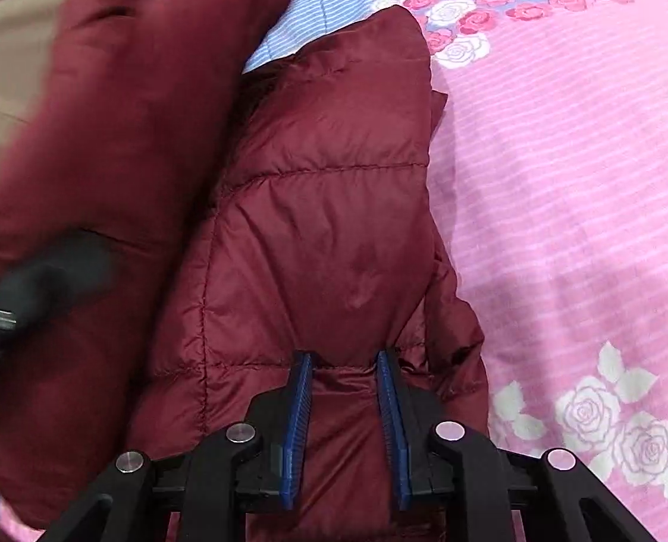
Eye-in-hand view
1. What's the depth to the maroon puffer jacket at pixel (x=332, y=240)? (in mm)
The camera is 122 millimetres from the maroon puffer jacket at pixel (x=332, y=240).
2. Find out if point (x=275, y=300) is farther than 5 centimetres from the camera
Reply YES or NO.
YES
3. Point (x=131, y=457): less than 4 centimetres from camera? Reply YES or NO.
NO
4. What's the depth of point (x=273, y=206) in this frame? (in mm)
Point (x=273, y=206) sits about 128 millimetres away.
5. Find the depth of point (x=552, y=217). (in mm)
138 millimetres, roughly.
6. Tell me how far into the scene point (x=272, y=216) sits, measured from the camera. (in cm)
Point (x=272, y=216) sits about 12.7 centimetres away.
